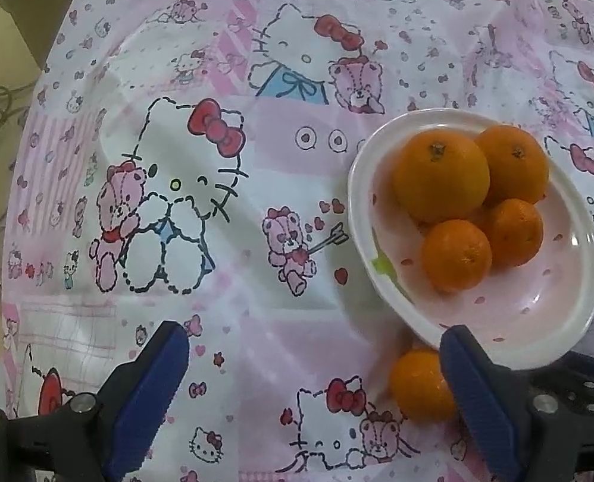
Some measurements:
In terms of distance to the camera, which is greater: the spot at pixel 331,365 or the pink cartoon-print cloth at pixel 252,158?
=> pink cartoon-print cloth at pixel 252,158
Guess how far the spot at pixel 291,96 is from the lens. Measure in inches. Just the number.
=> 9.8
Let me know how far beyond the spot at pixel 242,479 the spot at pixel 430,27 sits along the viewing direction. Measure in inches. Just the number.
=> 5.9
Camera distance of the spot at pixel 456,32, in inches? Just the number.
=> 11.6
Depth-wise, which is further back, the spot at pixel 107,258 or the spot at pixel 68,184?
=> spot at pixel 68,184
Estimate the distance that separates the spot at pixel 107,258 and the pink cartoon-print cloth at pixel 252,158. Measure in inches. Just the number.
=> 4.2
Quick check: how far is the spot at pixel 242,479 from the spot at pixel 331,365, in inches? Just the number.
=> 3.1
